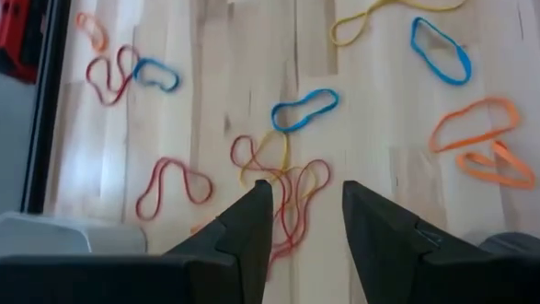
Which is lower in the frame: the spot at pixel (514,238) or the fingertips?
The spot at pixel (514,238)
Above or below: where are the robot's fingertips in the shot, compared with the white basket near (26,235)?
Above
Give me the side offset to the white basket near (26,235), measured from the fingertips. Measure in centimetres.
Left 28.8 centimetres
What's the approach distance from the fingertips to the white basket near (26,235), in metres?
Approx. 0.169 metres
